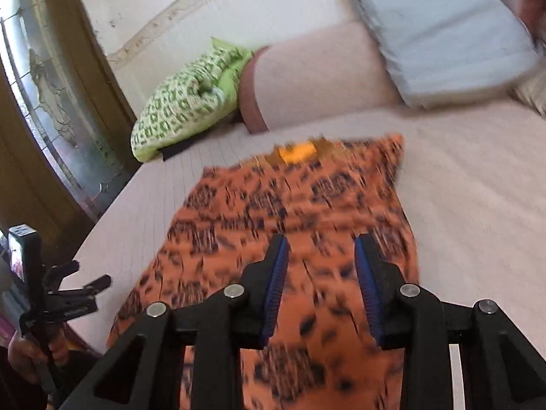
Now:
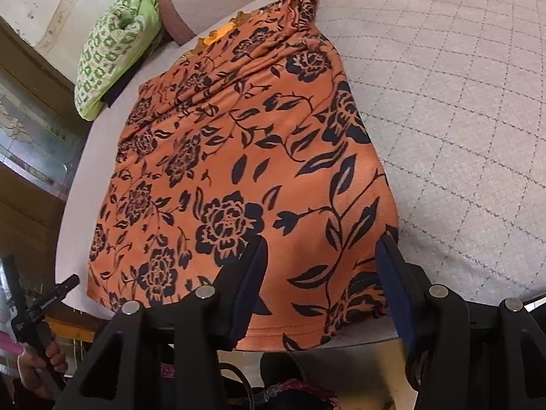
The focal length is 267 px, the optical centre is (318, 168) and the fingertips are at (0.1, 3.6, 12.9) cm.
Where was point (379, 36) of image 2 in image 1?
[452, 231]
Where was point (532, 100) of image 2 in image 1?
out of view
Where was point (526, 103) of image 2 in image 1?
out of view
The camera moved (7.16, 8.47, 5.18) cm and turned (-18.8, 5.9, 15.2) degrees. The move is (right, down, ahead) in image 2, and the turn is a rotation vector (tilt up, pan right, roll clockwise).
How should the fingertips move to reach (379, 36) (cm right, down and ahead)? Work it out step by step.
In image 1: (452, 231)
Lens distortion: too large to triangulate
Depth by eye ≈ 27.4 cm
Right of the camera ≈ 7.1 cm
Down from the camera ≈ -15.2 cm
From the fingertips = (right, down, depth) - fingertips = (7.1, -15.2, 27.4) - (0.1, 3.6, 12.9) = (7.0, -18.8, 14.5) cm
Is that point where the fingertips would close? no
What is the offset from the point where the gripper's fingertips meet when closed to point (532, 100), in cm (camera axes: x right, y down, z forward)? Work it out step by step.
In image 1: out of view, so can't triangulate
Depth by eye ≈ 16.0 cm
Right of the camera ≈ 17.6 cm
Down from the camera ≈ -5.6 cm
From the fingertips = (right, down, depth) - fingertips = (17.6, -5.6, 16.0) - (0.1, 3.6, 12.9) = (17.5, -9.2, 3.1) cm
Is that point where the fingertips would close? no
